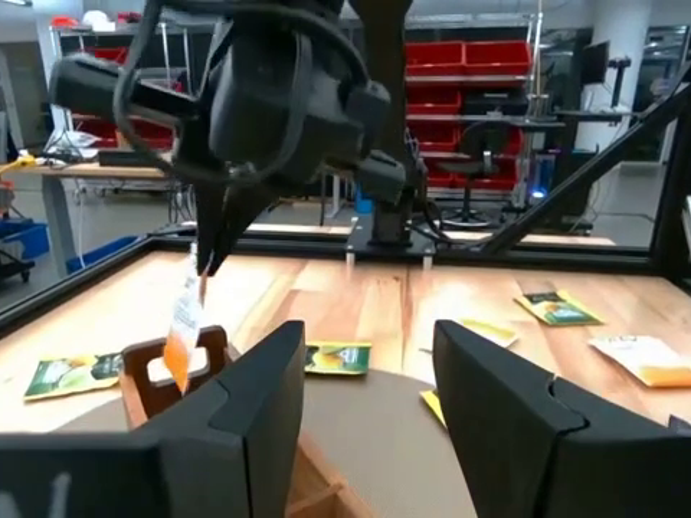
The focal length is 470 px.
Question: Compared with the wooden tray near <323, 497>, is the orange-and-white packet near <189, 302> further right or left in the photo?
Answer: Left.

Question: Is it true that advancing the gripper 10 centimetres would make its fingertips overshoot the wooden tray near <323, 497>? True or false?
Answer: True.

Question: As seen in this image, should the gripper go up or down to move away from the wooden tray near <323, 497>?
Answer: Up.

